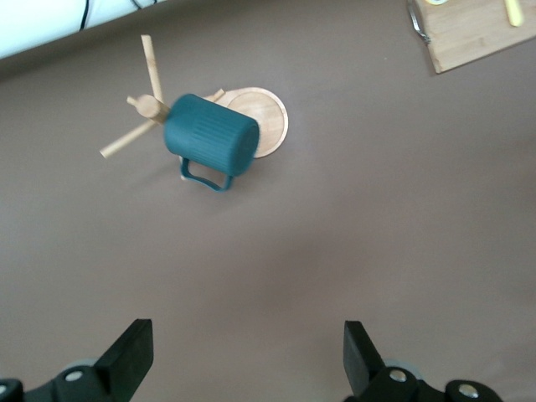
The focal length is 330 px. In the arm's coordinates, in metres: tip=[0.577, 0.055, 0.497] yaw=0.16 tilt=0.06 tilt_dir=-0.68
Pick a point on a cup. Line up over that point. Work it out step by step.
Cup: pixel (209, 134)
Spot straight below the gripper: (255, 201)
Error right in the picture: about -0.049 m
Error up in the picture: about 0.115 m
Picture right, in the arm's axes = (cos(yaw), sin(yaw)) = (cos(0.16), sin(0.16)) = (0.987, 0.159)
Picture up, in the arm's axes = (-sin(yaw), cos(yaw)) = (-0.159, 0.987)
Move = error right * picture right + error up * picture up = -0.049 * (0.987, 0.159) + 0.115 * (-0.159, 0.987) = (-0.067, 0.106) m
Target = tip + move = (0.577, 0.055) + (-0.067, 0.106) = (0.510, 0.161) m
Distance to move = sqrt((-0.067)^2 + 0.106^2) = 0.125 m
Lined up already (within 0.02 m)? 0.125 >= 0.02, so no
